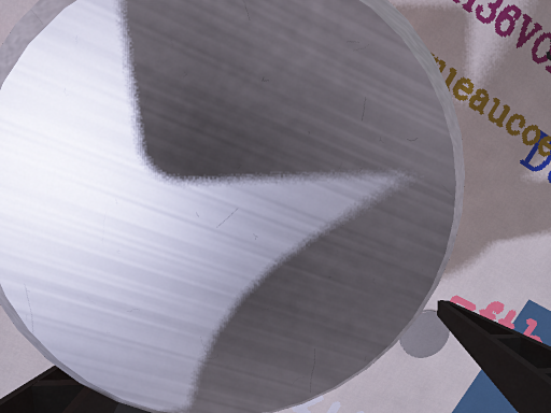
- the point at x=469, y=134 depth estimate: 176 millimetres.
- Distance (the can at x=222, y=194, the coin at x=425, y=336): 175 millimetres.
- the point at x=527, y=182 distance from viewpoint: 186 millimetres.
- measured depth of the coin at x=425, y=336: 196 millimetres.
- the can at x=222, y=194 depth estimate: 55 millimetres.
